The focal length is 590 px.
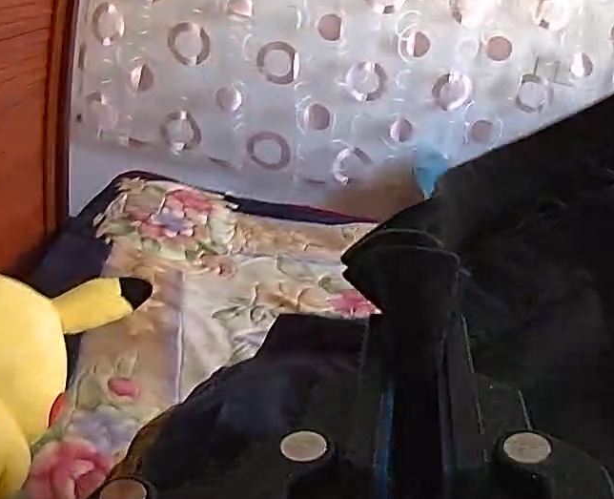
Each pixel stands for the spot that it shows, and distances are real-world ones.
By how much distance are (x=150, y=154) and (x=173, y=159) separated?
0.294 ft

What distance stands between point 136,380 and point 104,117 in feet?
4.810

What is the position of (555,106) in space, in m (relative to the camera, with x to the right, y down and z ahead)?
(0.888, -0.513, 1.944)

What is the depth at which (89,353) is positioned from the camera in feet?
2.632

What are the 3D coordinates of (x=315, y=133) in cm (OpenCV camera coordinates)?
(2.4, -40.2, 202.4)

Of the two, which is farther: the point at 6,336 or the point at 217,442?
the point at 6,336

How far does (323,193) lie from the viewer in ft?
6.933

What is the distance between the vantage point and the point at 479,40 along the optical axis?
1.871m

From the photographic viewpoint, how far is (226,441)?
0.303 meters

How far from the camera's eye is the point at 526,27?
1.837 meters

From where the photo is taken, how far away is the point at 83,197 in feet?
7.014

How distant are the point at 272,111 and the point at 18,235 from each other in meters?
1.152

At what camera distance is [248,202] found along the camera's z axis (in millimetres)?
1428

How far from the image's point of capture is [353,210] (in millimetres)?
2130

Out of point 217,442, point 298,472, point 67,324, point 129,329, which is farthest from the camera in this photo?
point 129,329

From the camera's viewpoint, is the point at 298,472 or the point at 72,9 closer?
the point at 298,472

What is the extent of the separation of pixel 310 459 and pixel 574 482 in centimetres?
3.6

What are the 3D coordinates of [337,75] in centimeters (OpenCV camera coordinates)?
(9.6, -58.6, 193.9)

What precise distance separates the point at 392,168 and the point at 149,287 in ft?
4.716

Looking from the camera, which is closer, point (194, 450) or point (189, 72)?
point (194, 450)

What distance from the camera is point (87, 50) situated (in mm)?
1916

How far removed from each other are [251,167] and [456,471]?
2041mm

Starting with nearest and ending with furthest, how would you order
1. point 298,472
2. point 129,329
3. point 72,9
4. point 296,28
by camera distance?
point 298,472
point 129,329
point 72,9
point 296,28
